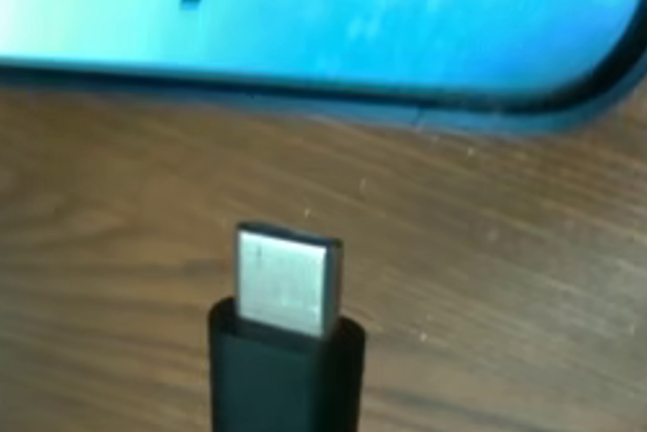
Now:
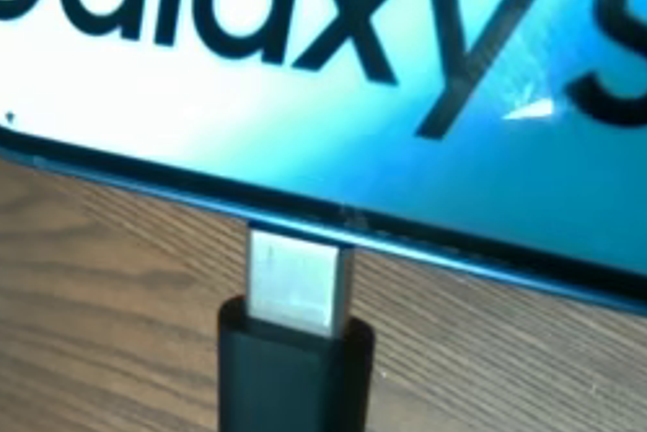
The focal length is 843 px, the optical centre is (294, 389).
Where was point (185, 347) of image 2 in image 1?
hidden
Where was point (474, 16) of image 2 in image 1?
out of view
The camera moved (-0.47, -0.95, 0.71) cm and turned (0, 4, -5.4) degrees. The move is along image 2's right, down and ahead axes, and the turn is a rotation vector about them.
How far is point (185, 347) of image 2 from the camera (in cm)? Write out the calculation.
In image 1: hidden, so can't triangulate
Depth ≈ 32.1 cm
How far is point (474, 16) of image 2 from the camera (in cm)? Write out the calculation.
In image 1: out of view, so can't triangulate
Depth ≈ 4.8 cm
